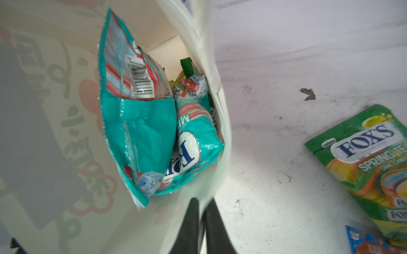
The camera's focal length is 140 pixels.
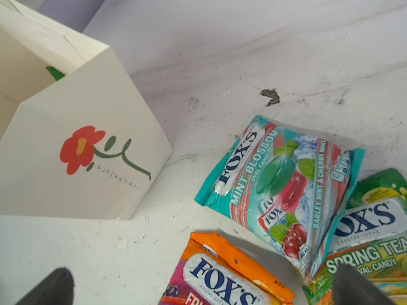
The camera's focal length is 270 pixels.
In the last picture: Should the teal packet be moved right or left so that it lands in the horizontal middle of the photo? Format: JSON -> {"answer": "left"}
